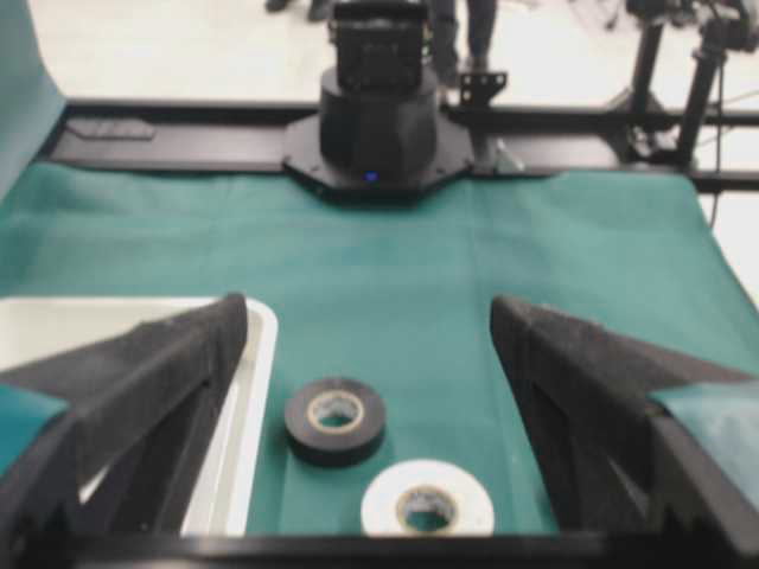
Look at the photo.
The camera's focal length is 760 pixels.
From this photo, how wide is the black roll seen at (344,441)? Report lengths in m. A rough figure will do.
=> 0.06 meters
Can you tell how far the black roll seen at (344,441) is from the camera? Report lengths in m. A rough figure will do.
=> 0.48 meters
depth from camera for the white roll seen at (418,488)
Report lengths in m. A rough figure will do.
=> 0.45 meters
